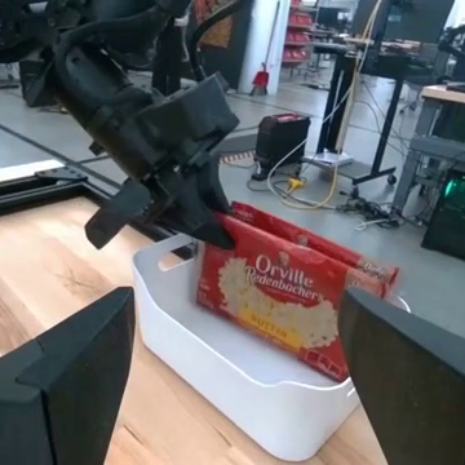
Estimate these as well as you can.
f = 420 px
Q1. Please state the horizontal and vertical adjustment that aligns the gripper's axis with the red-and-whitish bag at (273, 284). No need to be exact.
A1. right: 5 cm; down: 11 cm

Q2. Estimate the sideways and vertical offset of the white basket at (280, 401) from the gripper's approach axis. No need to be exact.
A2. right: 4 cm; down: 13 cm

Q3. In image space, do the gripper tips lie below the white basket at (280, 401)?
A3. no

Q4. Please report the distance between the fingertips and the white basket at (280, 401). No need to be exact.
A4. 18 cm

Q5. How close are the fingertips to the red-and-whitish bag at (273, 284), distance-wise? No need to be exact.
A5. 26 cm

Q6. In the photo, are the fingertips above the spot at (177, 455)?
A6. yes

